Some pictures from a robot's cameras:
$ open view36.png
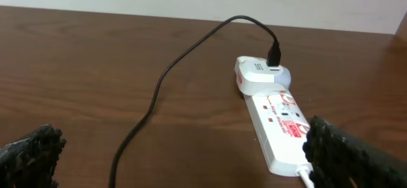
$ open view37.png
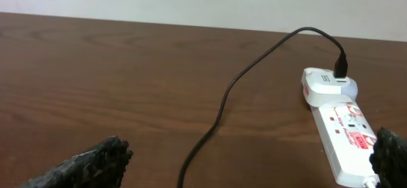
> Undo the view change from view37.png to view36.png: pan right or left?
Left.
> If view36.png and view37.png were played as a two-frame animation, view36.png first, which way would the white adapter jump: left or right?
Right.
